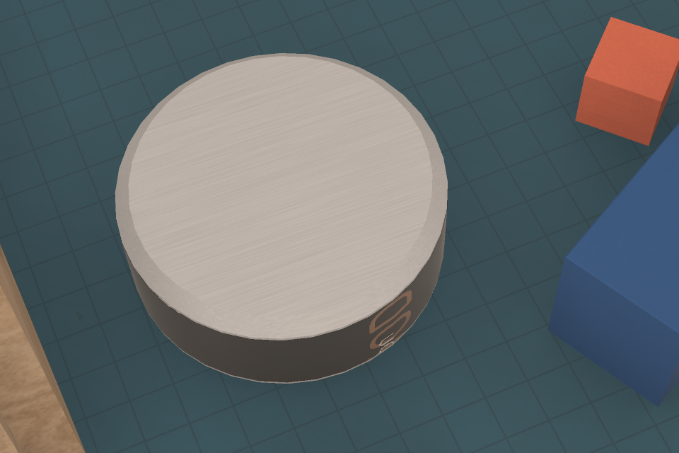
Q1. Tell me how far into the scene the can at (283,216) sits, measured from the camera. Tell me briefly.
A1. 0.356 metres.

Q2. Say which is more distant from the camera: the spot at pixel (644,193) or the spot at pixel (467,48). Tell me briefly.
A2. The spot at pixel (467,48) is the farther one.

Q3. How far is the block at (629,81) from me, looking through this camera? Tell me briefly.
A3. It's roughly 0.390 metres from the lens.

